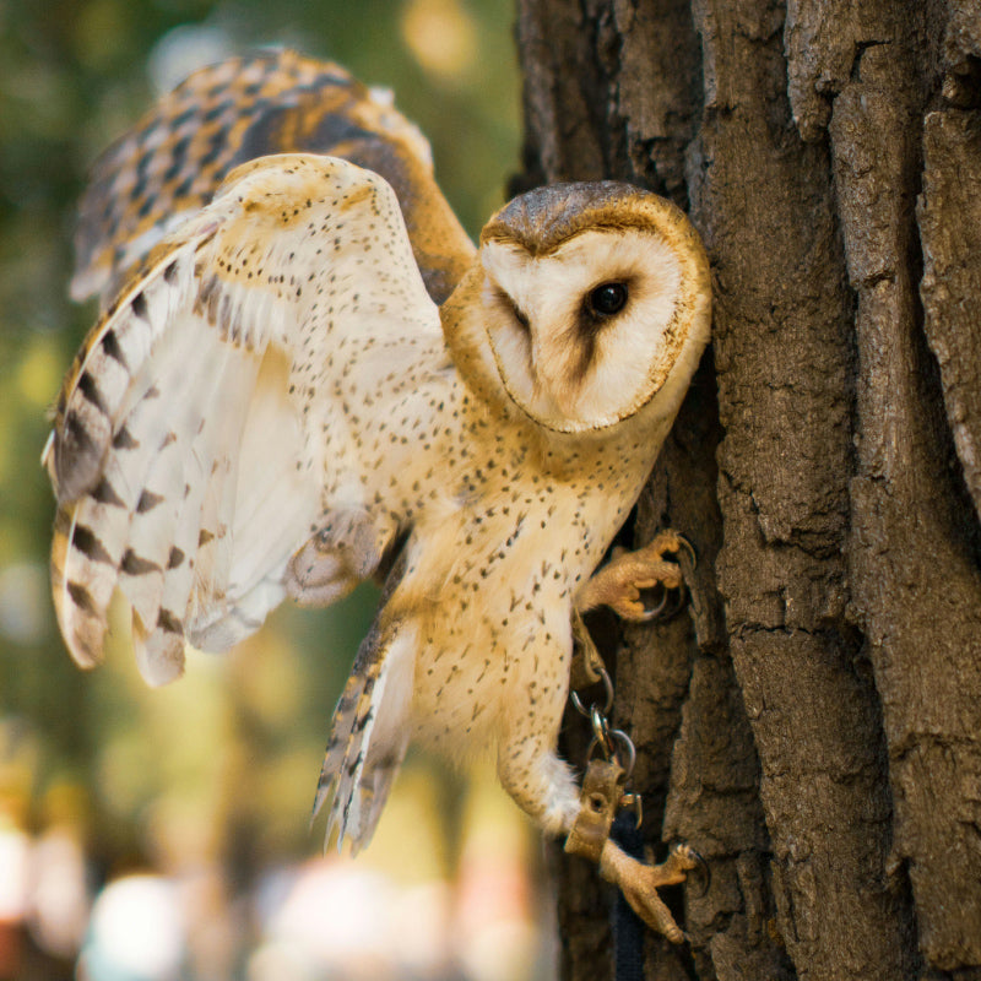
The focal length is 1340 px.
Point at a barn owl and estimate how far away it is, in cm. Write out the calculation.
Pixel: (363, 413)
Edge pixels: (167, 101), (651, 916)
Apparent size = √((651 − 167)² + (916 − 101)²) = 948 px
Real size ≈ 33.0 cm
Distance = focal length × real size / apparent size = 1340 × 33.0 / 948 = 46.6 cm
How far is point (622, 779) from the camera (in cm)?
45.2
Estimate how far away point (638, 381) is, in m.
0.41
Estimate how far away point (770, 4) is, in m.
0.44
